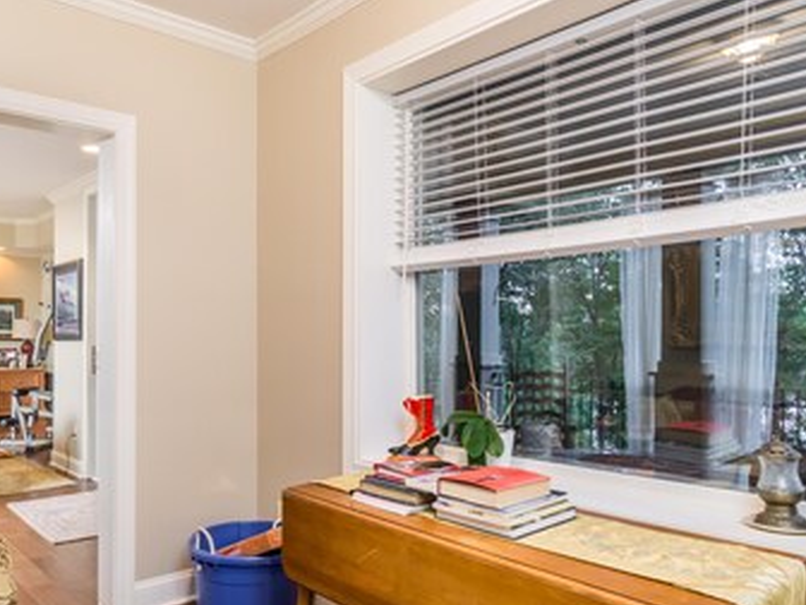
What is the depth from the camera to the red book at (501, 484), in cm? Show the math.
Edge pixels: (437, 486), (552, 486)
Physical size across the line of sight: about 29.7 cm
Size in the image = 552 - 437 = 115 px
Focal length: about 670 px
Distance from the camera = focal length * physical size / size in the image = 670 * 29.7 / 115 = 173.0 cm
